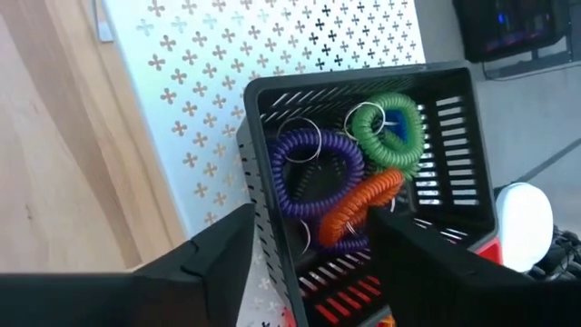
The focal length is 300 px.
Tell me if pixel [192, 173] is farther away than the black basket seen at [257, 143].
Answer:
yes
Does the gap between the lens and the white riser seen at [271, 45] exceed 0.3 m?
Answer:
no
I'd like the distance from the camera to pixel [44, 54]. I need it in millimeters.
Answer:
220 mm, roughly.
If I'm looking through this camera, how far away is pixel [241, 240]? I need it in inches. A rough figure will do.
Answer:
Its depth is about 3 in.
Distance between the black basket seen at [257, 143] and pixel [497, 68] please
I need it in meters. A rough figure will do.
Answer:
I get 2.60 m.
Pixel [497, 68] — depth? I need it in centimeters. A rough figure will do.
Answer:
210 cm or so.
